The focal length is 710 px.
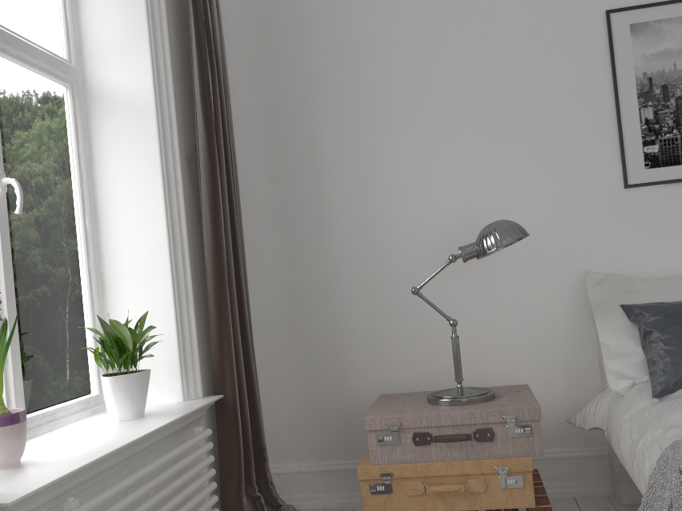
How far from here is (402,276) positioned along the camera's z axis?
3.37 metres

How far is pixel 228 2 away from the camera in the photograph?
11.6 ft

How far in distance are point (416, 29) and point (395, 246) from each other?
103 centimetres

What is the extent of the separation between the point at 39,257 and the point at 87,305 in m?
0.32

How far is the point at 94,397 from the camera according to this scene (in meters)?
2.63

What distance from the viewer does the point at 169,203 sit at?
271 centimetres

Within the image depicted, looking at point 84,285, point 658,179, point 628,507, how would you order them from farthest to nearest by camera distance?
point 658,179
point 628,507
point 84,285

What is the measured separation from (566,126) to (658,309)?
971 mm

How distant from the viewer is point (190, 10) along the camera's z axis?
2.83 m

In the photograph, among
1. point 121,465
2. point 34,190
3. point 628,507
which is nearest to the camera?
point 121,465

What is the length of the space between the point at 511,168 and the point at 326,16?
1157 millimetres

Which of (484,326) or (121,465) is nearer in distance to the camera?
(121,465)

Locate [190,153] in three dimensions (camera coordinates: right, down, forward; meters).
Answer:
(-0.62, -0.42, 2.92)

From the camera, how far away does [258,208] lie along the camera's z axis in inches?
138

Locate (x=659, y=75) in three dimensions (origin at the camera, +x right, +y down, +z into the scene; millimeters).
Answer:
(1420, -803, 3182)

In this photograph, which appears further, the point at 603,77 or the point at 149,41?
the point at 603,77

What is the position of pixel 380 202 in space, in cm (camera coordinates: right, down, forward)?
(19, -25, 339)

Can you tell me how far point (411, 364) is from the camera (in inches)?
132

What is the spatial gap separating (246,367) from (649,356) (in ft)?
5.20

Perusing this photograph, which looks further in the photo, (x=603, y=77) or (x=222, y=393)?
(x=603, y=77)

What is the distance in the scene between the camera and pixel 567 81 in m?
3.26

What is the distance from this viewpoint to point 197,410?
2.53 m

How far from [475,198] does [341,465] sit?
1.42m
